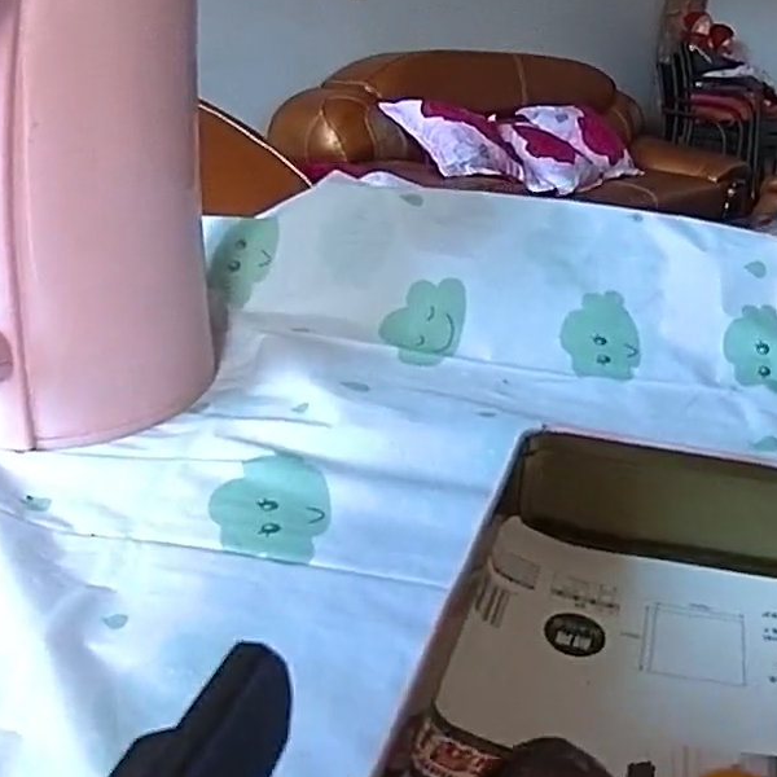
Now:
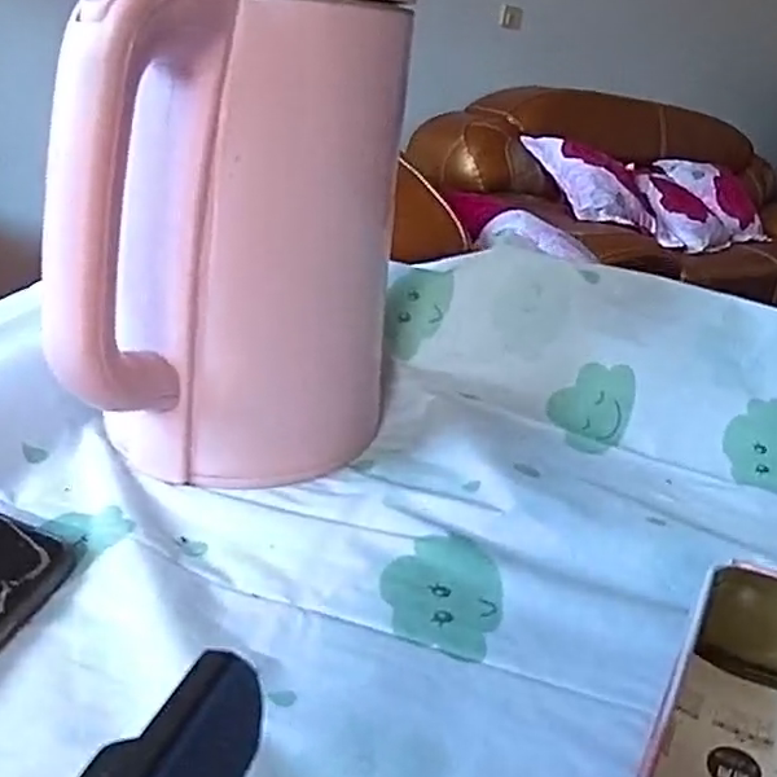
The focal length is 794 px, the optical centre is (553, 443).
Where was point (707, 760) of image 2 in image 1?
[544, 628]
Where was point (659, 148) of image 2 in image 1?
[520, 97]
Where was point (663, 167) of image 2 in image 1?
[526, 115]
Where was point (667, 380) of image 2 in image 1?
[498, 286]
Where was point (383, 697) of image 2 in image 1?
[211, 608]
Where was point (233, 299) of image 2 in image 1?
[49, 260]
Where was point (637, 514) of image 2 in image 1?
[467, 411]
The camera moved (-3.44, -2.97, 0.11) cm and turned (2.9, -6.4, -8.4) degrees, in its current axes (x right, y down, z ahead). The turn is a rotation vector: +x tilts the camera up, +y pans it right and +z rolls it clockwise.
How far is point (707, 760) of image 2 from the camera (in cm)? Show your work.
Same point in image 1: (544, 628)
Lens distortion: too large to triangulate
Depth ≈ 23.0 cm
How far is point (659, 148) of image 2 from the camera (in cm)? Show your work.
Same point in image 1: (520, 97)
Lens distortion: too large to triangulate
Depth ≈ 312.7 cm
